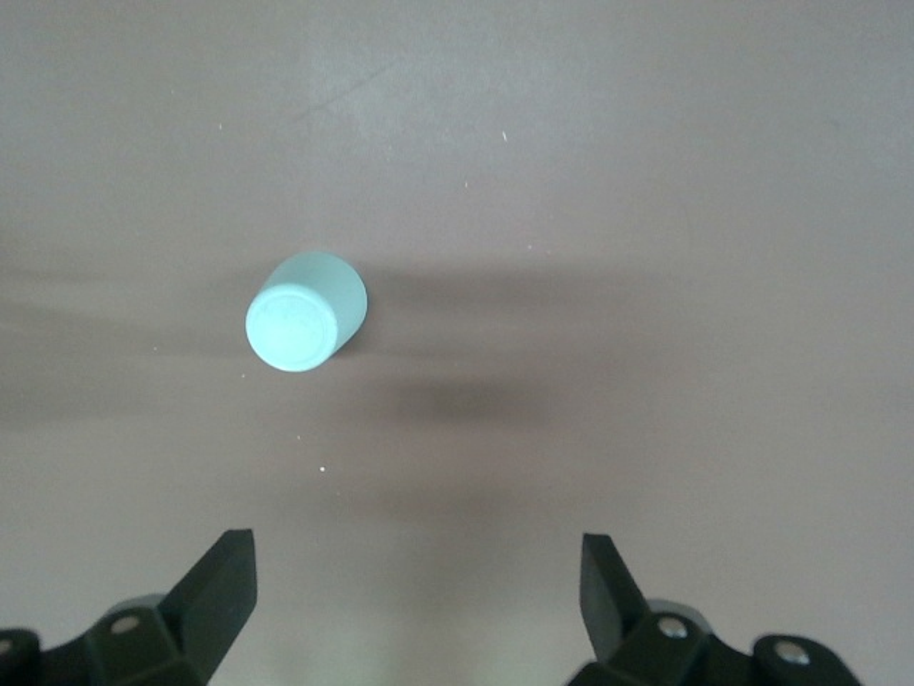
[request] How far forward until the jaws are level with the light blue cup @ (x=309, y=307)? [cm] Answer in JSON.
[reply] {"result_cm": 18.0}
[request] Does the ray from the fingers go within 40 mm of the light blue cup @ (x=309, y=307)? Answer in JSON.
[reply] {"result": false}
